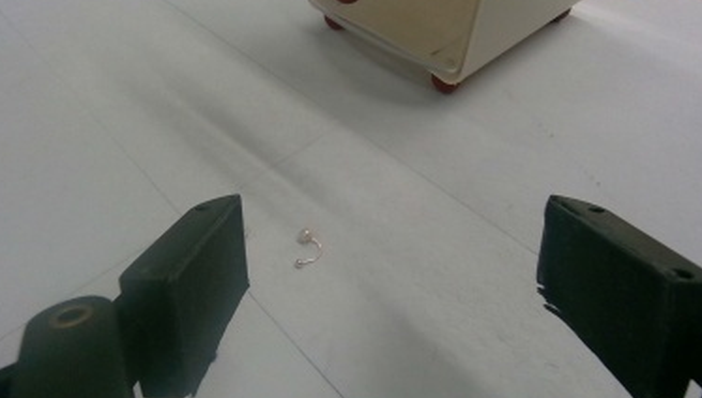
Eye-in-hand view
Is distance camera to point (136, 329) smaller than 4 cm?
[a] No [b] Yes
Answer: a
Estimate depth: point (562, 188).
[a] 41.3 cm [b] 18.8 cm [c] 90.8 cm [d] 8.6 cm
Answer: b
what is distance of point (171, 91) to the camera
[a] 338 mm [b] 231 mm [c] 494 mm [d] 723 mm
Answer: b
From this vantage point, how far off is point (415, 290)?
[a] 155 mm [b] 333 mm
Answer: a
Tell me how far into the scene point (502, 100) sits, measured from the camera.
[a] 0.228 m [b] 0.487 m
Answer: a
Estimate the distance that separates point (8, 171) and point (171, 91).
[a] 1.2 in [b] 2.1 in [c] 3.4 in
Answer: c
